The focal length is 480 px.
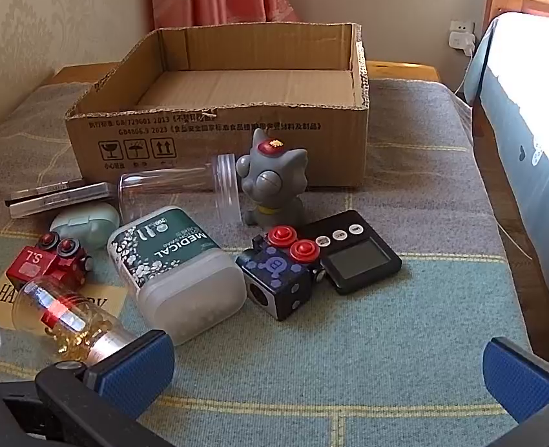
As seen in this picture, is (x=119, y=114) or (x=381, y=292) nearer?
(x=381, y=292)

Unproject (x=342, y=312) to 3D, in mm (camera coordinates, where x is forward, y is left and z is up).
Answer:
(311, -44, -59)

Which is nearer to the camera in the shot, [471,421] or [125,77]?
[471,421]

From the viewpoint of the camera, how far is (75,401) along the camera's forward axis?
0.075 meters

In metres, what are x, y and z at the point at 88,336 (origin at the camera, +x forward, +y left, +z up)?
(0.252, 0.106, -0.062)

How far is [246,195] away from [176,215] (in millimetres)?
69

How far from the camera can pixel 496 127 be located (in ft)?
4.010

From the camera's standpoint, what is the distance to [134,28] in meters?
0.983

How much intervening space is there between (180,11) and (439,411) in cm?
102.0

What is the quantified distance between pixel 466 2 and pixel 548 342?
119.2 centimetres

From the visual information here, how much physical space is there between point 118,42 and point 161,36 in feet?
1.351

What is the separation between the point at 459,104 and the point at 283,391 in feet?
1.489

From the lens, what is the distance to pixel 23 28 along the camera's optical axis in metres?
0.590

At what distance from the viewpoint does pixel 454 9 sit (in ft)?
4.829

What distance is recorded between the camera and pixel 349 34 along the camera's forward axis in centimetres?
55.6

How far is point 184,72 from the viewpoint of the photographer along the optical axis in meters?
0.596

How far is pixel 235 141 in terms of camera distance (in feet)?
1.255

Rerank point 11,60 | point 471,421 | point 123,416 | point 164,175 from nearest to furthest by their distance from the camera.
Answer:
point 123,416
point 471,421
point 164,175
point 11,60

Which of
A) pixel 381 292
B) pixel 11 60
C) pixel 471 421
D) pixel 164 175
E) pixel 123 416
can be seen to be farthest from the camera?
pixel 11 60

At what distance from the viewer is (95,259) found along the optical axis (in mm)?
362

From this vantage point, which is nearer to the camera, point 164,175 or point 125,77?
point 164,175

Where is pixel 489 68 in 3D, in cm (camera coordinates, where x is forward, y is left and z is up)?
(131.2, -64.5, 47.9)

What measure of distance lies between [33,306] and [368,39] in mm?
1543
